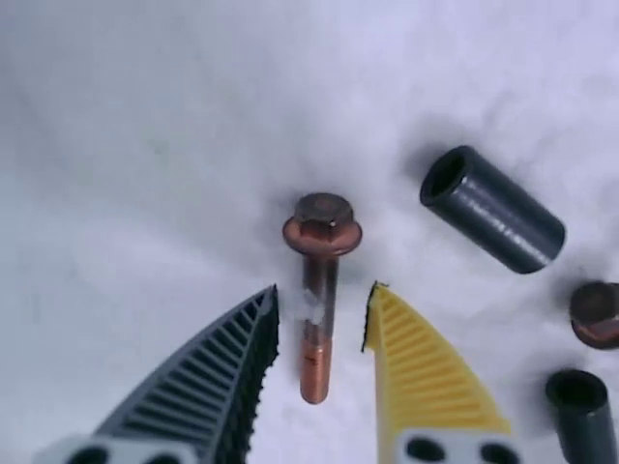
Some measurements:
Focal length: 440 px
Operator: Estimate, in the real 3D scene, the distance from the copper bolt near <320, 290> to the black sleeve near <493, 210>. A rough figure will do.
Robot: 5 cm
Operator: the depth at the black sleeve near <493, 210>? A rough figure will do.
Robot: 10 cm
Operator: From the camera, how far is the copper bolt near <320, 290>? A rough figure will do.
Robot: 12 cm
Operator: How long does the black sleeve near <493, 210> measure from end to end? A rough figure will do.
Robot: 4 cm
